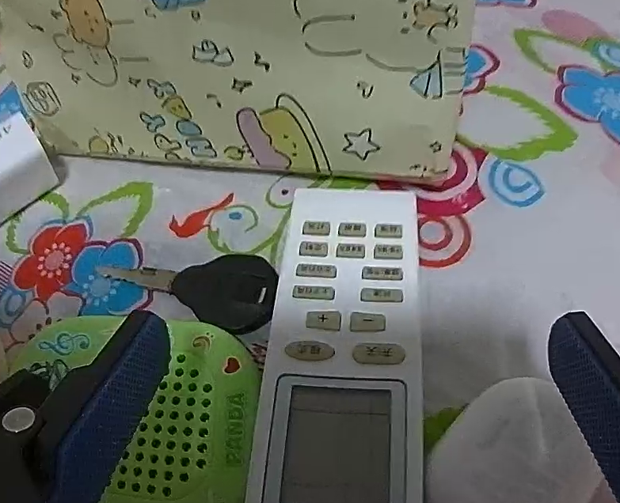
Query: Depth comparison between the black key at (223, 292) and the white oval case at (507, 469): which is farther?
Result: the black key
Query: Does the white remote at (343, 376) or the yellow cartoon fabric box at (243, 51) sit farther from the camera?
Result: the yellow cartoon fabric box
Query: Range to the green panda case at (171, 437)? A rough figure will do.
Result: 0.13m
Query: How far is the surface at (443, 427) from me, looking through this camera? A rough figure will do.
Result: 0.14m
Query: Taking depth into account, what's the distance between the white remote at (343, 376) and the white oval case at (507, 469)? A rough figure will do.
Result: 0.05m
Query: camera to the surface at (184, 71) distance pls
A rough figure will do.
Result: 0.17m
